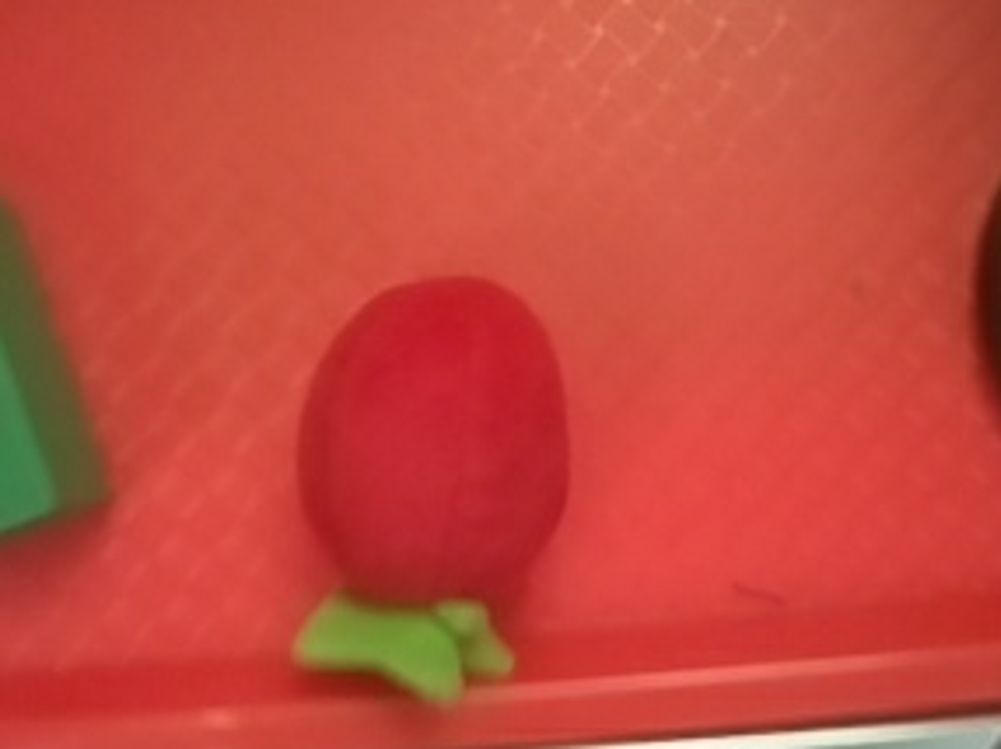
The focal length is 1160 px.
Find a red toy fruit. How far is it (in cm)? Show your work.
Position in the image: (439, 404)
Endpoints: (430, 694), (436, 281)
Size in pixels = √((436 - 430)² + (694 - 281)²) = 413 px
True size ≈ 6.6 cm
Depth = focal length · true size / size in pixels = 1160 · 6.6 / 413 = 18.5 cm
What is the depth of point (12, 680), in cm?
21.2
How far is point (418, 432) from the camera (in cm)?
17.7
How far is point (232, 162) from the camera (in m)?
0.21
